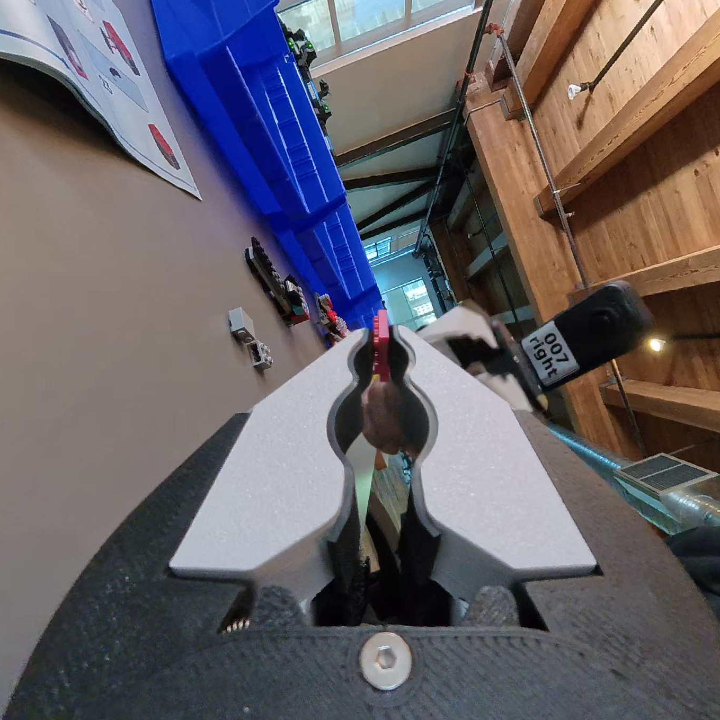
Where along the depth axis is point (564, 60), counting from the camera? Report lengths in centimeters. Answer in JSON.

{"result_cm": 411.4}

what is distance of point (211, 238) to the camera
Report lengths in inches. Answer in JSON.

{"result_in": 12.1}

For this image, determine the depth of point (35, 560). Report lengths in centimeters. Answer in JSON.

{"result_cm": 9.7}

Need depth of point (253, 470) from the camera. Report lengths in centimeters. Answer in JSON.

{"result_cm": 8.1}

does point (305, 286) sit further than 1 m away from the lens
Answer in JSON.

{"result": false}

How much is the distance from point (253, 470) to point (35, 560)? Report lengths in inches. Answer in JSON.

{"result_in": 2.3}

